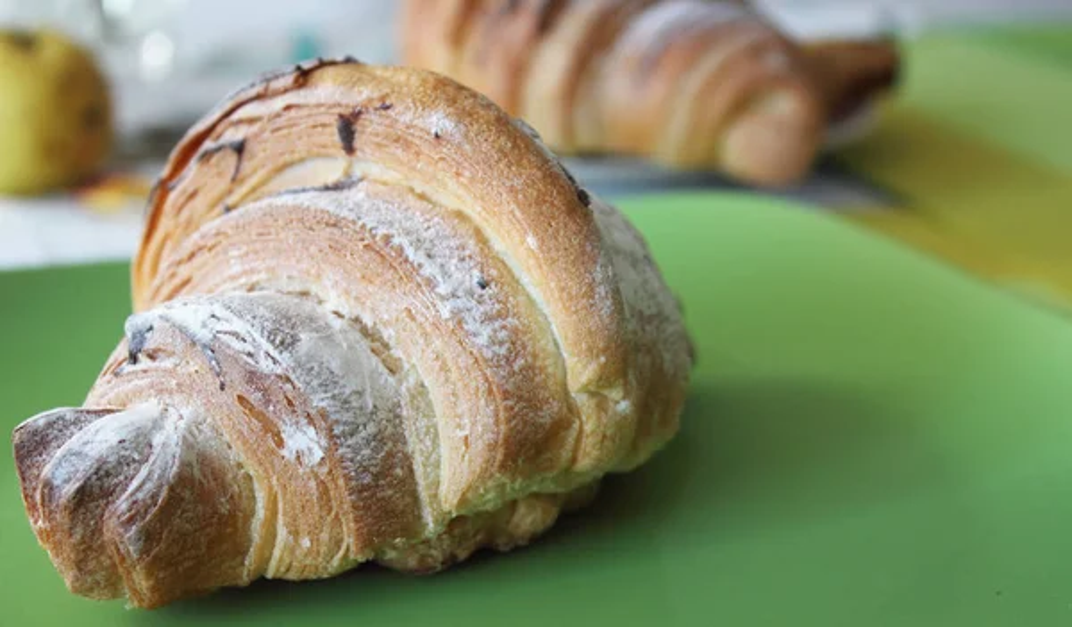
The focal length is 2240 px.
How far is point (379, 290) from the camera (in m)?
0.375
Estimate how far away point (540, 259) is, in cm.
37.1
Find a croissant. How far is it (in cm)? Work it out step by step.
Location: (358, 349)
Opposite edges: (25, 504), (626, 225)
Apparent size = sqrt((626 - 25)^2 + (504 - 225)^2) = 663 px
Physical size ≈ 11.0 cm
Depth = focal length * physical size / apparent size = 2240 * 11.0 / 663 = 37.2 cm
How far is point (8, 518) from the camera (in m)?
0.394
